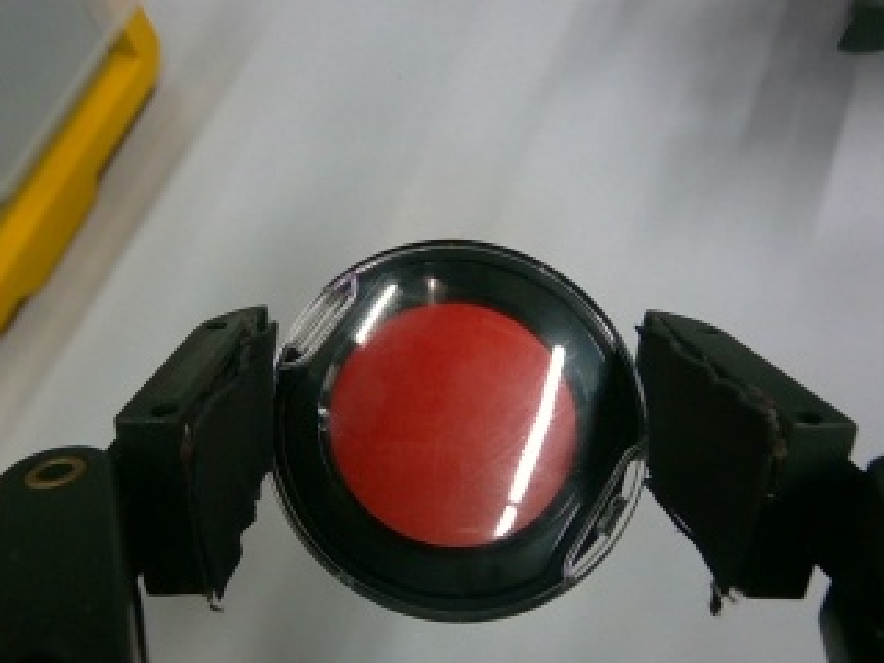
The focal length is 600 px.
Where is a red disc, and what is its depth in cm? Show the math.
Position in the image: (451, 421)
Endpoints: (330, 425), (573, 425)
Span in pixels = 573 - 330 = 243 px
Actual span ≈ 3.4 cm
Distance = focal length × actual span / span in pixels = 600 × 3.4 / 243 = 8.4 cm
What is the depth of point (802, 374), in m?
0.237
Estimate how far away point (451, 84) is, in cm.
28.8
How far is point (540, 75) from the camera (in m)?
0.288
